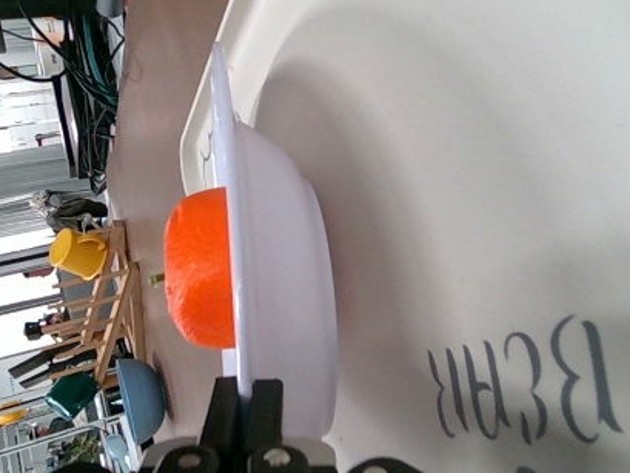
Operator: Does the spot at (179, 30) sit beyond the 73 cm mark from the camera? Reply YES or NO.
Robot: NO.
